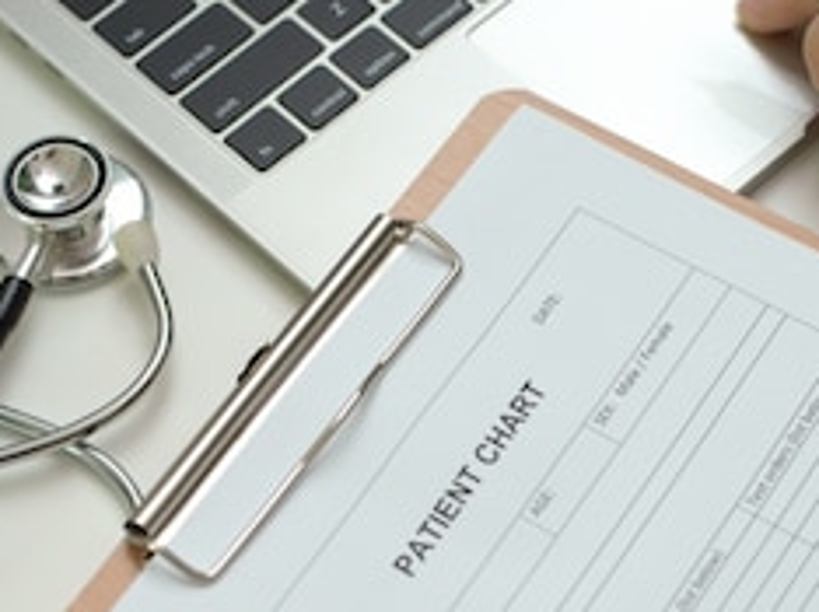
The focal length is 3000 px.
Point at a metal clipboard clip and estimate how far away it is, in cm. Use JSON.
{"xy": [274, 410], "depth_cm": 69.8}
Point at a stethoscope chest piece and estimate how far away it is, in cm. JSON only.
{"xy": [61, 211], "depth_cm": 75.9}
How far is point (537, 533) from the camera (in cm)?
68.4
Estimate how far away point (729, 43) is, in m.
0.79
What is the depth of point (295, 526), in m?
0.68
